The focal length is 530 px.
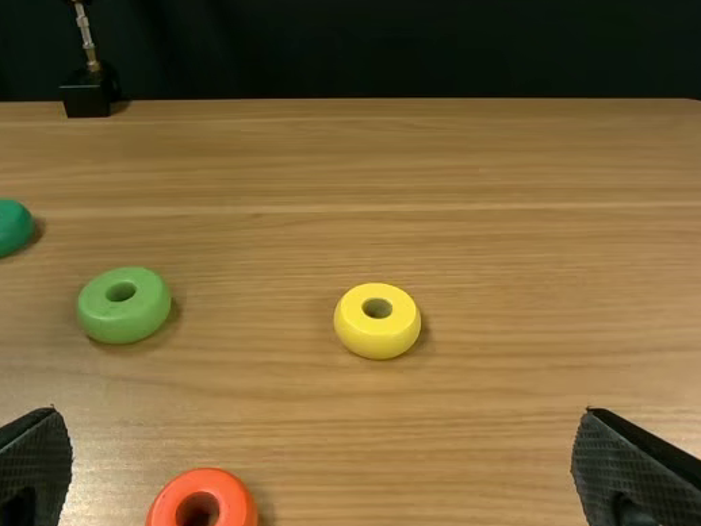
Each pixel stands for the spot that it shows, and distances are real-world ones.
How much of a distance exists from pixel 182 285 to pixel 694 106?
0.604 m

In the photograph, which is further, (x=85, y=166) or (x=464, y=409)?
(x=85, y=166)

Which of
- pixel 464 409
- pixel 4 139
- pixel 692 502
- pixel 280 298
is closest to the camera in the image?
pixel 692 502

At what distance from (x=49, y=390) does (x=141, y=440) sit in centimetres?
6.4

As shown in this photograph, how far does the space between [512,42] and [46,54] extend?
1.958ft

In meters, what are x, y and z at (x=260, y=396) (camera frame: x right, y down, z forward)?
(-0.047, 0.070, 0.273)

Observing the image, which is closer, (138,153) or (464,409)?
(464,409)

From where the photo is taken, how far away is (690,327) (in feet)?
1.073

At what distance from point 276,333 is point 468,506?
5.41 inches

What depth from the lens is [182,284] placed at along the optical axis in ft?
1.111

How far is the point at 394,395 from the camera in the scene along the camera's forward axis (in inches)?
10.95

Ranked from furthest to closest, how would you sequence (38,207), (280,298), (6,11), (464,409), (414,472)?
(6,11) > (38,207) > (280,298) > (464,409) > (414,472)

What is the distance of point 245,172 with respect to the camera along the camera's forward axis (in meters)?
0.456

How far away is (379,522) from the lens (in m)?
0.226

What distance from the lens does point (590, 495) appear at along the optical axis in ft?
0.302

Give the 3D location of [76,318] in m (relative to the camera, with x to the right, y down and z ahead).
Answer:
(-0.168, 0.034, 0.312)

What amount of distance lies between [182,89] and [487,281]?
0.532m

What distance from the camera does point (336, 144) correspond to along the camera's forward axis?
1.660 feet

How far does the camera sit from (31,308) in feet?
1.033

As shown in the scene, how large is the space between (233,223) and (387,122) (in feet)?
0.766

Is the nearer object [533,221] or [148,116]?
[533,221]

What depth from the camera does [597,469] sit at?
0.295 ft

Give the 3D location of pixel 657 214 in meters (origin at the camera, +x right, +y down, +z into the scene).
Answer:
(0.242, -0.039, 0.426)
